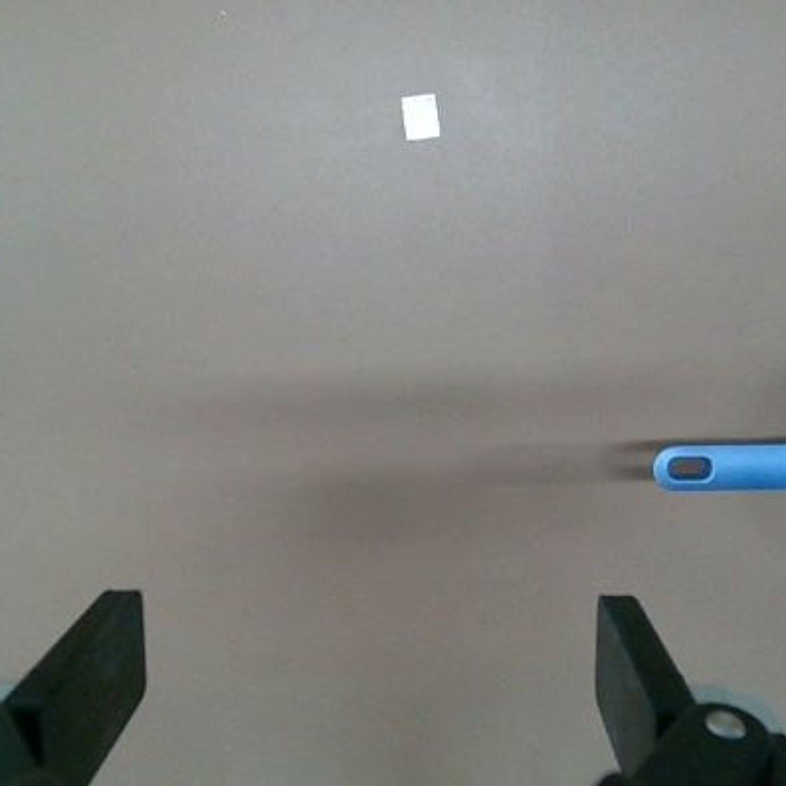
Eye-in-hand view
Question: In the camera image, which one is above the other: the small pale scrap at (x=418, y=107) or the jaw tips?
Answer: the small pale scrap at (x=418, y=107)

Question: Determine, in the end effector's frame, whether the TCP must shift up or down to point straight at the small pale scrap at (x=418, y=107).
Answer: up

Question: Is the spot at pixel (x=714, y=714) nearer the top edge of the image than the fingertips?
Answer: no

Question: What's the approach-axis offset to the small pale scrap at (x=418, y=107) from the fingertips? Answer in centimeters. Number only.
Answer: 40.6

